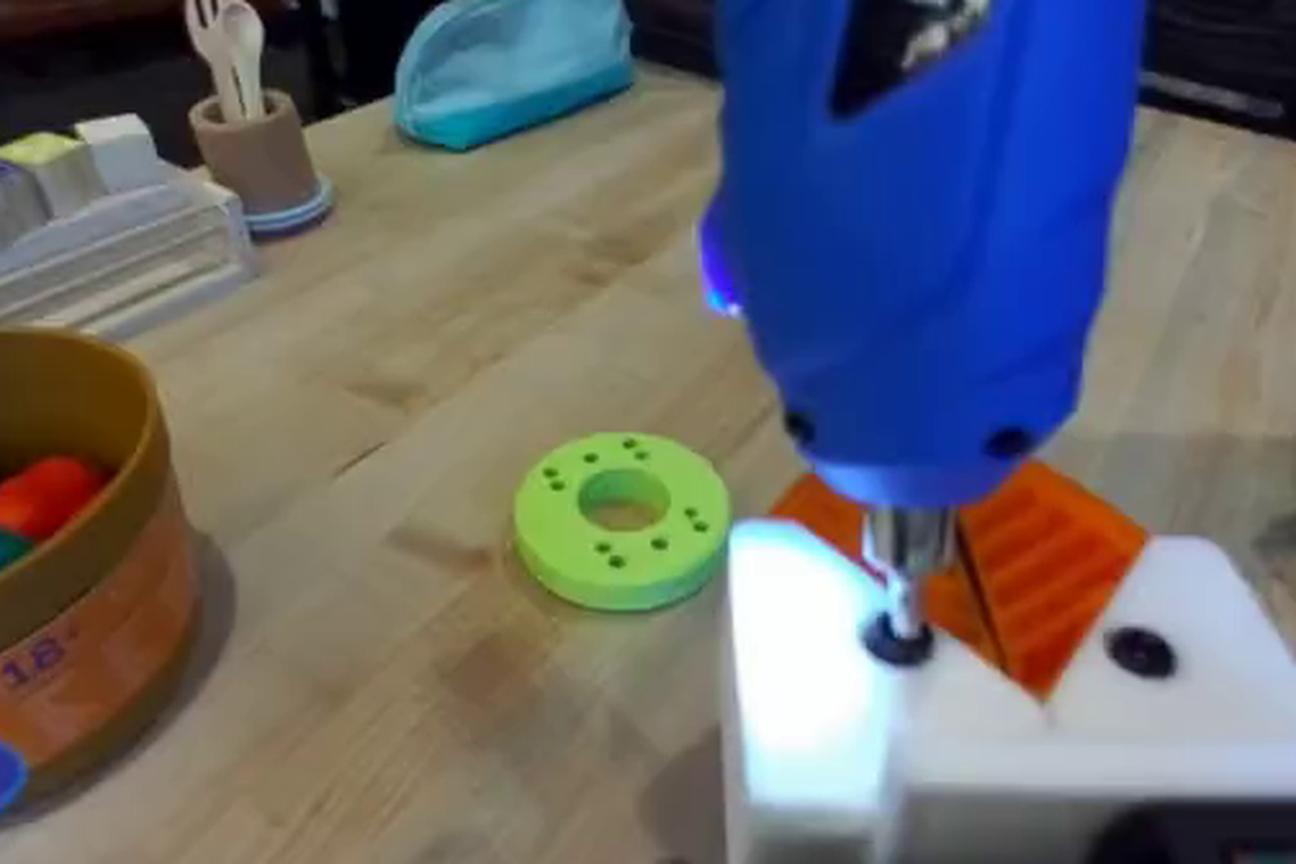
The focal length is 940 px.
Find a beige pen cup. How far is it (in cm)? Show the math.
Position in the image: (255, 153)
Edges: (207, 165), (301, 139)
Apparent size = √((301 - 207)² + (165 - 139)²) = 98 px
Actual size ≈ 5.5 cm
Depth = focal length · actual size / apparent size = 940 · 5.5 / 98 = 52.8 cm
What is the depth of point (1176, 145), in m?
0.775
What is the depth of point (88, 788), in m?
0.294
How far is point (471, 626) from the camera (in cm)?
35.1
